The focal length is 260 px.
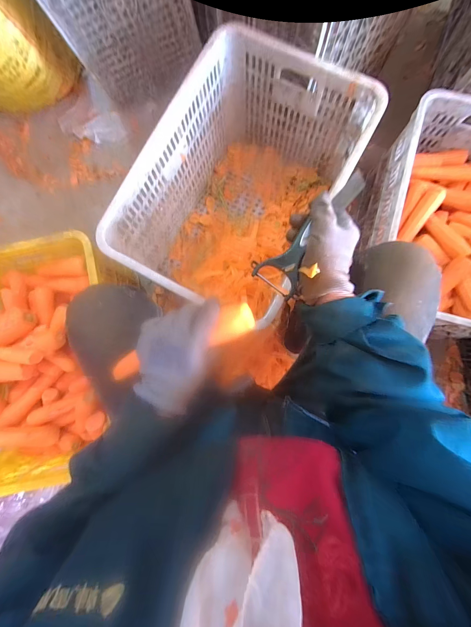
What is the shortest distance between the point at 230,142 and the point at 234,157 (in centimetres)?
4.8

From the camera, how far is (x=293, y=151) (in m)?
0.86

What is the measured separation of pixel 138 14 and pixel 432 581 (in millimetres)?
1231

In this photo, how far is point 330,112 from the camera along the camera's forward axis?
2.249ft

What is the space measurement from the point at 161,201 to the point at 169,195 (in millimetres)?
40

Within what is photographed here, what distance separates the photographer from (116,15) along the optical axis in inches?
28.65

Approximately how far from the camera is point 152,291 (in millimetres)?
874

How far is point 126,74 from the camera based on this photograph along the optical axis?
866 millimetres

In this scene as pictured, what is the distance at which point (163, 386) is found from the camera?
0.30 metres

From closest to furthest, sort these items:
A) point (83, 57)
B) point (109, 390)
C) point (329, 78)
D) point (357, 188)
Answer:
point (357, 188) < point (109, 390) < point (329, 78) < point (83, 57)

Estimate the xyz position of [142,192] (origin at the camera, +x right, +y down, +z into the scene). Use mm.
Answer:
(-224, -292, 623)

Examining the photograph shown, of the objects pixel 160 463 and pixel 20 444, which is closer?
pixel 160 463

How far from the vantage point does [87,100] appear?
3.205 ft

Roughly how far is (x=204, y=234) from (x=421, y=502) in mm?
815

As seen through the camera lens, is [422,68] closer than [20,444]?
No

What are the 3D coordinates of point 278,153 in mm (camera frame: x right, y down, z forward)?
(148, -554, 890)

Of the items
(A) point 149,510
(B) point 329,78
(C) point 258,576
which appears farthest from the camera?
(B) point 329,78

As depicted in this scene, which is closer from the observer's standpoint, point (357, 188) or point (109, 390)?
point (357, 188)

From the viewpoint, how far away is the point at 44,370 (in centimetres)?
65.0

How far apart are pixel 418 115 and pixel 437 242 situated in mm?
314

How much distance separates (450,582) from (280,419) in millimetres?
218

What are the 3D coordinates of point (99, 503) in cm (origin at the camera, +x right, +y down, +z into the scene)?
(-12.6, 17.7, 23.9)

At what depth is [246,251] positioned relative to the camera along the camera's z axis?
780 millimetres
